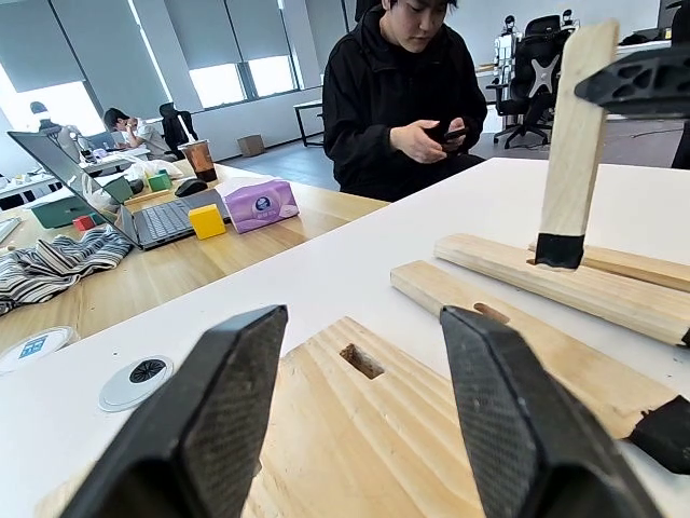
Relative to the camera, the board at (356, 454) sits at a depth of 17 cm.
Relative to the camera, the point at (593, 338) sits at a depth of 23 cm.
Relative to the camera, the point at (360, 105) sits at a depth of 91 cm.
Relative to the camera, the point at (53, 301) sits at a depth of 49 cm.
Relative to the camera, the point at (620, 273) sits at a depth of 28 cm.
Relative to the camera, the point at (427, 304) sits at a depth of 29 cm.
